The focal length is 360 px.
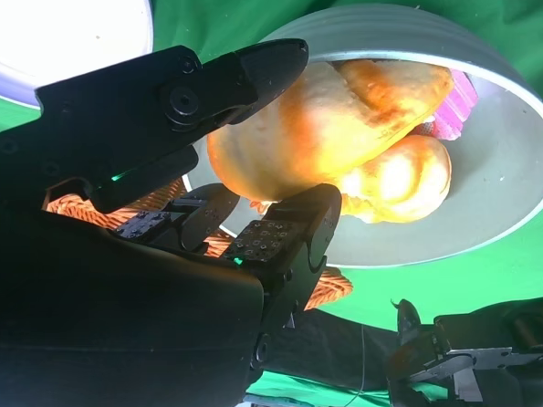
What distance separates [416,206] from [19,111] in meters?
0.34

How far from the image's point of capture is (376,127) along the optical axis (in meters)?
0.13

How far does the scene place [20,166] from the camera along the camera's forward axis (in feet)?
0.20

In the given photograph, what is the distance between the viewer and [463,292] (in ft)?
1.76

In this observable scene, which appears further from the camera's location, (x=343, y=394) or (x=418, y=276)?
(x=343, y=394)

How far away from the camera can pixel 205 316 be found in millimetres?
67

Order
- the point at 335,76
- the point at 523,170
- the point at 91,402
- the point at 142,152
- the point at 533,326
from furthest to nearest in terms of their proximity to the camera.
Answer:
the point at 533,326
the point at 523,170
the point at 335,76
the point at 142,152
the point at 91,402

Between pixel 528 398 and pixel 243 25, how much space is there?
0.960ft

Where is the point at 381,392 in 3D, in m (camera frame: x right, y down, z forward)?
(0.309, 0.534, 0.998)

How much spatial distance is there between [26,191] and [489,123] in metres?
0.23

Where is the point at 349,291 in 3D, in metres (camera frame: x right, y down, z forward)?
(0.080, 0.091, 0.369)

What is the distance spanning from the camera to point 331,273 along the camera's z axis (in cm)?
36.1

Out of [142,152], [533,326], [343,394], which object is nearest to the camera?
[142,152]

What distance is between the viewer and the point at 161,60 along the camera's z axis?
78 millimetres

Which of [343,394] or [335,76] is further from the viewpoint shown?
[343,394]

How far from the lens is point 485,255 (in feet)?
1.42

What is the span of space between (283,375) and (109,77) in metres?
0.98

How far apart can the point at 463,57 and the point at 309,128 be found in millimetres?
60

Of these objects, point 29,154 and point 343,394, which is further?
point 343,394

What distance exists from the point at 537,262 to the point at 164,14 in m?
0.49

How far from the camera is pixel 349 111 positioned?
12.6 centimetres

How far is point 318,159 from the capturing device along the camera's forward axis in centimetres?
12.4

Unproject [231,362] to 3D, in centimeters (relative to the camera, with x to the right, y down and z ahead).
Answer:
(-0.8, 3.3, 7.3)
